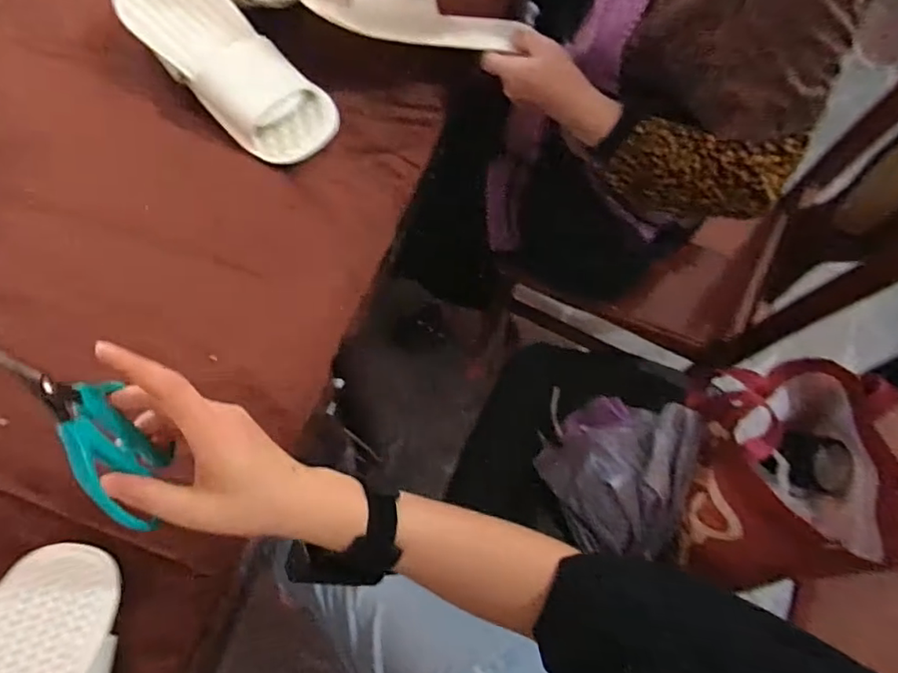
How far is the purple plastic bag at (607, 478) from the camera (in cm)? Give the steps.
Opposite edges: (534, 463), (696, 463)
True span ≈ 20.5 cm
Span in the image = 696 − 534 = 162 px
Focal length ≈ 590 px
Depth = focal length × true span / span in the image = 590 × 20.5 / 162 = 74.7 cm
